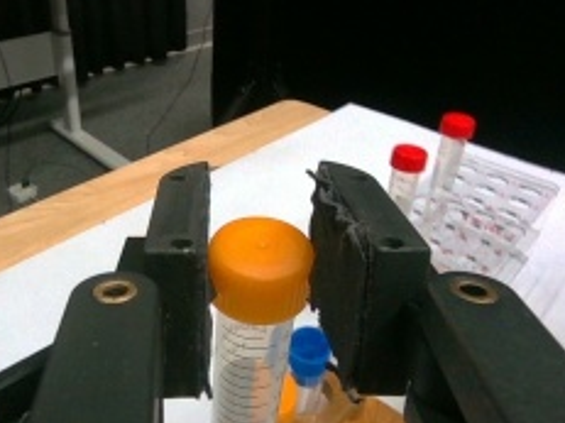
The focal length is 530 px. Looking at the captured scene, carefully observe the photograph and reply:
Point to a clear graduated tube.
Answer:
(255, 321)

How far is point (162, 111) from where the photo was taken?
2.179m

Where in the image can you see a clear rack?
(497, 211)

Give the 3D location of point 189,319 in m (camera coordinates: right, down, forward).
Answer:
(-0.014, 0.016, 0.079)

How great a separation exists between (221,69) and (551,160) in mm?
965

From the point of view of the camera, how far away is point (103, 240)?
1.409 ft

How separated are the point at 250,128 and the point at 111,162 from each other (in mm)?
1154

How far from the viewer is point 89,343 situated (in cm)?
5.9

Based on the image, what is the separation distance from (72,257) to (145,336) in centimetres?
37.9

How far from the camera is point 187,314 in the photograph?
0.078 meters

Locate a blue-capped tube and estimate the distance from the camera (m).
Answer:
[309,360], 0.197 m

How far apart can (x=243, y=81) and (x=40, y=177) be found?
2.383ft

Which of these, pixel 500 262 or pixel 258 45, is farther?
pixel 258 45

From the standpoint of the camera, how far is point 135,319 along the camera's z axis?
0.210 ft

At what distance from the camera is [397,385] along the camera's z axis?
8.5 cm

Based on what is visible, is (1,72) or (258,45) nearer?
(258,45)

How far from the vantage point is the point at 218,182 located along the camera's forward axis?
0.526 meters

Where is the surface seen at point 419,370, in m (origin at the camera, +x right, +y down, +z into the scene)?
(0.019, 0.022, 0.078)

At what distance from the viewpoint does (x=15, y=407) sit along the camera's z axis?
0.064m

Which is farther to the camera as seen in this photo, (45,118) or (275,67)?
(45,118)
